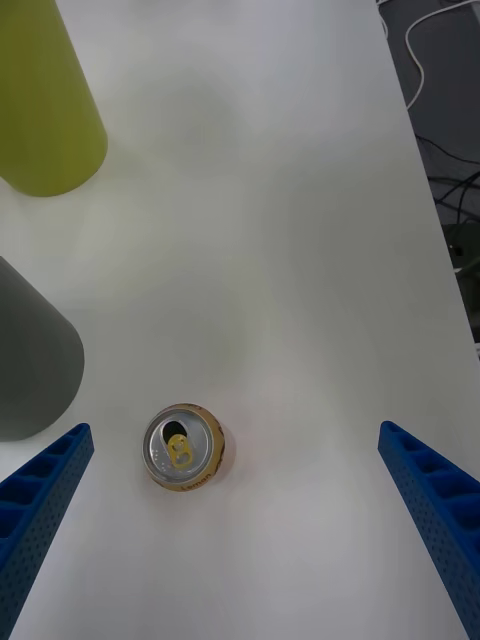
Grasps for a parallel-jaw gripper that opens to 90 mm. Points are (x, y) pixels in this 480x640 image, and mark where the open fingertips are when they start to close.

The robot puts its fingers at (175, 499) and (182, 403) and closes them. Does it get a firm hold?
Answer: Yes

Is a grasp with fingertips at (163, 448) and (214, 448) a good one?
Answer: No

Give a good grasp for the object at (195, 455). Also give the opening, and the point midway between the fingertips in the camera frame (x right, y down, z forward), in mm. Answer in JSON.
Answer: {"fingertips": [[177, 505], [201, 397]], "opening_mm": 85, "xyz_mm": [-40, 103, 319]}

